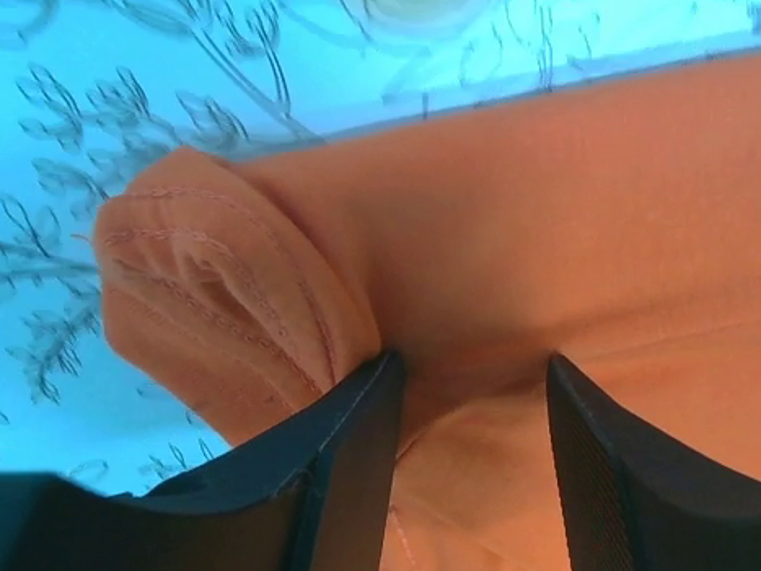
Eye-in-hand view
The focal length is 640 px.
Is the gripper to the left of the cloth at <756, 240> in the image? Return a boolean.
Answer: True
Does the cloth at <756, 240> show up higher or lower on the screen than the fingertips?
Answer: Higher.
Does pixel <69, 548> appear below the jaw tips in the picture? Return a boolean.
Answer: True.
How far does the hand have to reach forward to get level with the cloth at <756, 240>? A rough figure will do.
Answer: Approximately 2 centimetres.
